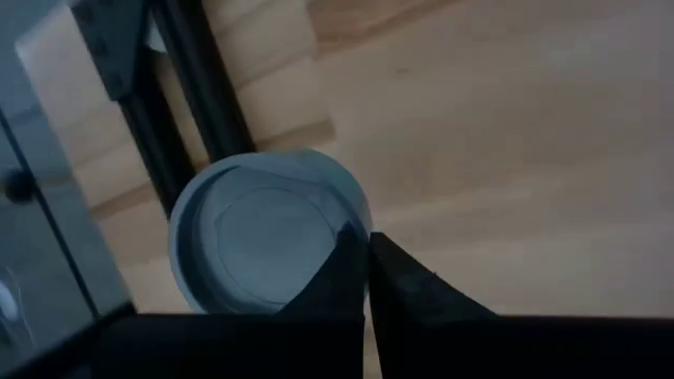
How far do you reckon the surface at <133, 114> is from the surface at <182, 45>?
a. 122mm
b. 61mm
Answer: b
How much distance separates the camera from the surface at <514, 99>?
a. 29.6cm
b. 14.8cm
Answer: b
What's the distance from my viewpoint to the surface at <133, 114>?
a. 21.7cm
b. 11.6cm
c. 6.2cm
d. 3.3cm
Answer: a
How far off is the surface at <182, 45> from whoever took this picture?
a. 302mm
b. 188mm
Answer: b
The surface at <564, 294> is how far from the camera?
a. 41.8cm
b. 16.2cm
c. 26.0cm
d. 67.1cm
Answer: b
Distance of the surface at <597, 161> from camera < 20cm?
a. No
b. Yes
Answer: b
